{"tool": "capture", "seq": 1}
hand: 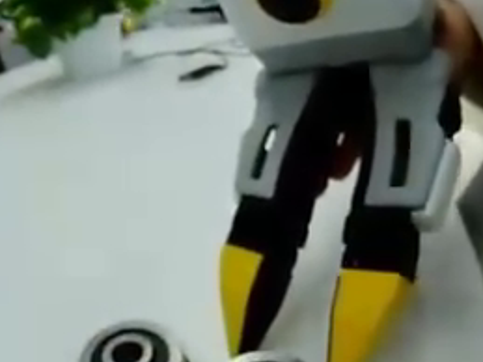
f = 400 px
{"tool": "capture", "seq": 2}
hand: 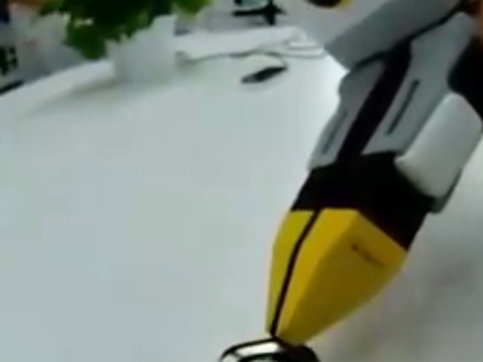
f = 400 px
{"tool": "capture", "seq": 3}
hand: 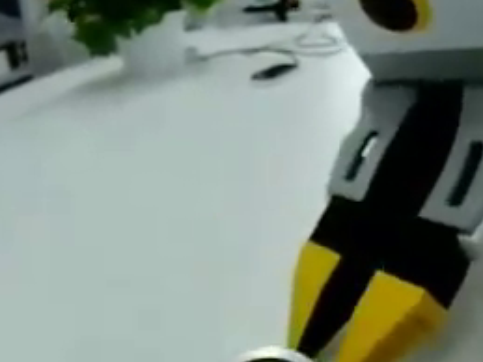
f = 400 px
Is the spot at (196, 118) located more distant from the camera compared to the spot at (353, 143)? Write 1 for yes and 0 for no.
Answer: 1
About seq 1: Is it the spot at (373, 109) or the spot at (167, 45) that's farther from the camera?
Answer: the spot at (167, 45)
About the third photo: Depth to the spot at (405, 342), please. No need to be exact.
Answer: 12 centimetres
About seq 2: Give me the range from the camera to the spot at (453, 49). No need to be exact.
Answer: 12 centimetres
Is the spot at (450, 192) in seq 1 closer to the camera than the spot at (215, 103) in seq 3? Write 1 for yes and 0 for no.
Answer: 1
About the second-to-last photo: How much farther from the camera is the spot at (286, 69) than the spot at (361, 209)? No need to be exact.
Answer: 60 centimetres
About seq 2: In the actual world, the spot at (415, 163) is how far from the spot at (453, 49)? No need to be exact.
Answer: 5 centimetres
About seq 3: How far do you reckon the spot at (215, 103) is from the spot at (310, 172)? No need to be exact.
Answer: 25 centimetres
